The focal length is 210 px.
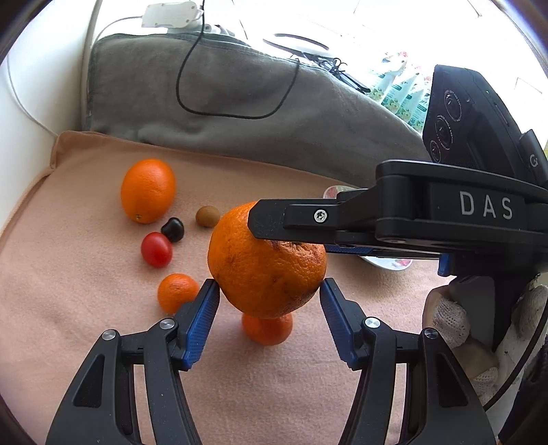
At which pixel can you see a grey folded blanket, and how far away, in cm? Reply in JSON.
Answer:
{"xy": [241, 110], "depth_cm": 27.4}

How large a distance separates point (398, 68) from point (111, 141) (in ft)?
2.162

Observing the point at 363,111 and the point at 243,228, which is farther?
the point at 363,111

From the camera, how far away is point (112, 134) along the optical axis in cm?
25.8

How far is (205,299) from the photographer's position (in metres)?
0.095

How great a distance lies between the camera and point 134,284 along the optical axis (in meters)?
0.158

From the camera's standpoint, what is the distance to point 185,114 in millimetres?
268

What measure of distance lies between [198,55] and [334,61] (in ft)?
0.978

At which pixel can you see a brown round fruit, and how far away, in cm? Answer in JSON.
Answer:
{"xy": [207, 216], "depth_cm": 22.4}

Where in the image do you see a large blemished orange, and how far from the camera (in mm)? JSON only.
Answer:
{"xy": [267, 264], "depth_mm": 100}

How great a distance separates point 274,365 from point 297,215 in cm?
13.9

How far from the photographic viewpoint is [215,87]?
0.788 feet

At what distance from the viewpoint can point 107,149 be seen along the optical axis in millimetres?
248

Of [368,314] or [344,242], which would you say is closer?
[344,242]

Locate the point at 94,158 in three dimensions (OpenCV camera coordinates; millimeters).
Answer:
(-279, -110, 234)

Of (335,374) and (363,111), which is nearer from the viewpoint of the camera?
(335,374)

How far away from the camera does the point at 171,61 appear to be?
20.5 centimetres

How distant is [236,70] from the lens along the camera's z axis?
0.742ft

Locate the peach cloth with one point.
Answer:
(75, 325)

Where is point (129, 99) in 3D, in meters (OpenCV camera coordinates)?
(-0.224, -0.205, 0.233)

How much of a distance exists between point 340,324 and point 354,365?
21 mm
